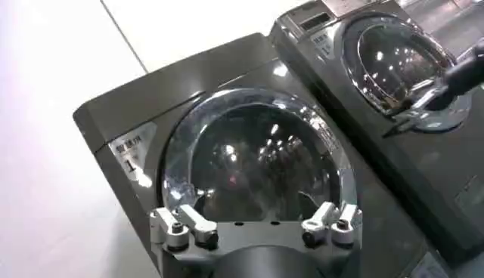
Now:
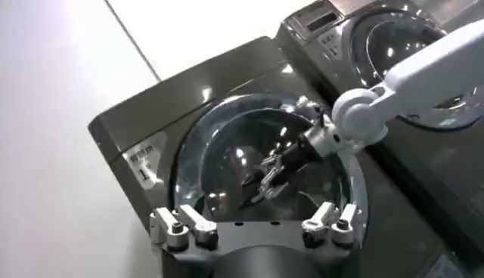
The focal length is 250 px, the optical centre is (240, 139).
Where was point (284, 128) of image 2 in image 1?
[276, 124]
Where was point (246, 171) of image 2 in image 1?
[236, 168]
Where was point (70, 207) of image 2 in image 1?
[50, 203]
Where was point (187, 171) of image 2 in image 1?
[175, 166]
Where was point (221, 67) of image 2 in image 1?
[213, 61]
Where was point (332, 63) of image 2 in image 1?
[324, 62]
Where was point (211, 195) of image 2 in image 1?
[200, 192]
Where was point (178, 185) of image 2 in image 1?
[166, 179]
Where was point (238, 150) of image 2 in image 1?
[228, 146]
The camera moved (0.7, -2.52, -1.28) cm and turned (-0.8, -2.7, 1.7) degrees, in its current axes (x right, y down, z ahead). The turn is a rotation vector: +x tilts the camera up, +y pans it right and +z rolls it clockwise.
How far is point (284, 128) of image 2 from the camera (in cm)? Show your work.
Match in image 1: (276, 124)
Lens distortion: small
Without the rotation = (276, 124) rotated by (0.8, 2.7, -1.7) degrees = (288, 119)
Disparity in y = 119 - 128 = -9 px, too small to triangulate
Estimated depth ≈ 72.1 cm
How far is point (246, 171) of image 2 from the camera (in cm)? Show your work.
Match in image 1: (236, 168)
Lens distortion: small
Without the rotation = (236, 168) rotated by (0.8, 2.7, -1.7) degrees = (249, 164)
Disparity in y = 164 - 171 = -7 px, too small to triangulate
Estimated depth ≈ 68.8 cm
